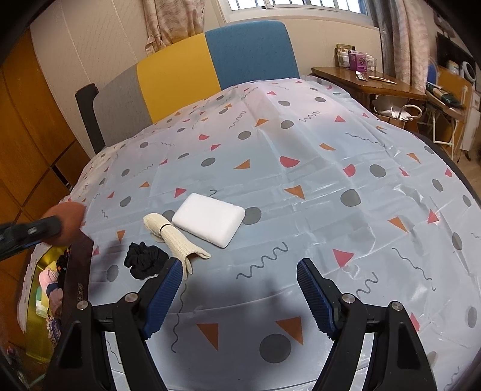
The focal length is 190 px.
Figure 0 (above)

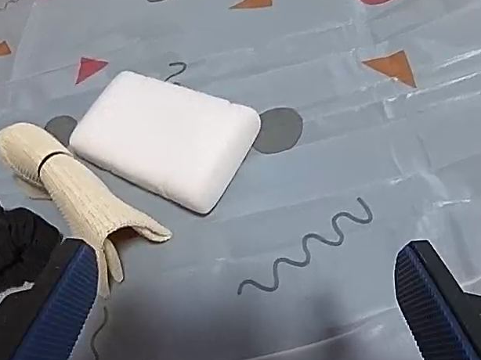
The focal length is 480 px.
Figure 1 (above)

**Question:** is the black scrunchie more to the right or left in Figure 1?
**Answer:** Left

